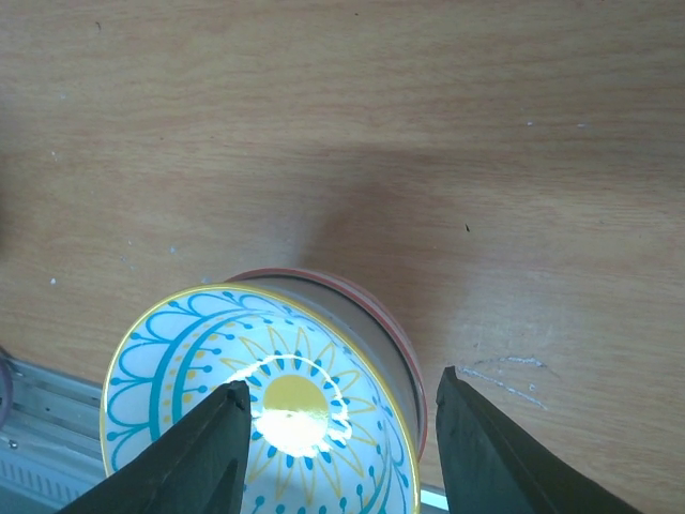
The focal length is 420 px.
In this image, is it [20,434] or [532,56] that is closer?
[532,56]

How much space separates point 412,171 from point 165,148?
5.68 inches

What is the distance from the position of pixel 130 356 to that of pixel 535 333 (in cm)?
17.5

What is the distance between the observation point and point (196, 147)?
0.773 ft

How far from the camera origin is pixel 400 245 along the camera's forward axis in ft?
0.683

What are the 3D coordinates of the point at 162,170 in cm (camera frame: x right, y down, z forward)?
(-10.5, -4.9, 24.7)

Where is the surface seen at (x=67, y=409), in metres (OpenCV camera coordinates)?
(-0.214, 0.123, 0.329)

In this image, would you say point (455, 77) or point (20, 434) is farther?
point (20, 434)

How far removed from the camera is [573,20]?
16.4cm

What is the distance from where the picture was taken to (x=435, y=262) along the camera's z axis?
204 mm

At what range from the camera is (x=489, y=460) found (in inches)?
2.49

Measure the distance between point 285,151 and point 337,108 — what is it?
0.035m

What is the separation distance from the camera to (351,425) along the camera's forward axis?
6.96 inches

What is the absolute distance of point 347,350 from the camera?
0.428ft

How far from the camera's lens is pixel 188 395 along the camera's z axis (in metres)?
0.184

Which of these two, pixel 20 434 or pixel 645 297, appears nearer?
pixel 645 297

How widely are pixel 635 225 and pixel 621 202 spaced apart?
0.011 meters

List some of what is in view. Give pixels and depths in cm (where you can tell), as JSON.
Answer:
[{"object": "red-rimmed bowl", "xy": [401, 343], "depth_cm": 15.6}, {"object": "cream bowl", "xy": [257, 407]}]
